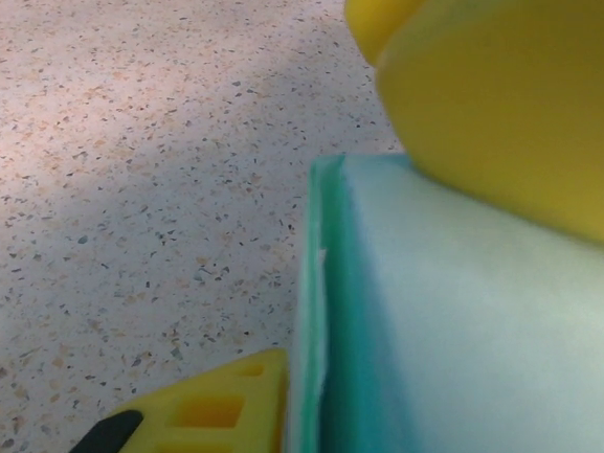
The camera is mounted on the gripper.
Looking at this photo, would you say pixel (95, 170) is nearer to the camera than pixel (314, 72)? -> yes
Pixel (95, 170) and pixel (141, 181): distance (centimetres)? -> 2.0 cm
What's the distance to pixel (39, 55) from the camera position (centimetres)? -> 20.5 cm
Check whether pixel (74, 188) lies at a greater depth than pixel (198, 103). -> no
